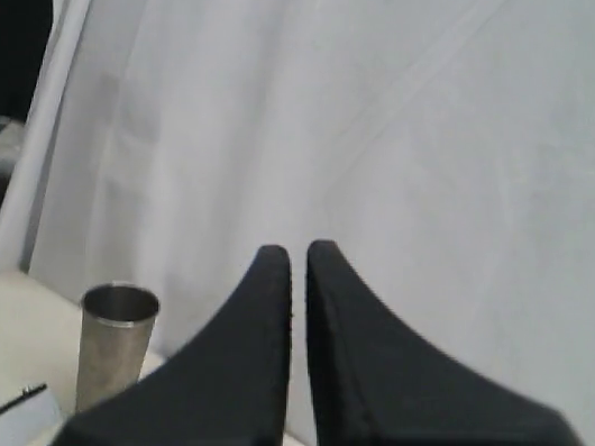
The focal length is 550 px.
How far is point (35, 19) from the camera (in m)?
1.172
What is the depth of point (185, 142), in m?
0.701
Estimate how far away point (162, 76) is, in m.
0.697
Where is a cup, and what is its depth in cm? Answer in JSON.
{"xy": [117, 338], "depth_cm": 62.4}
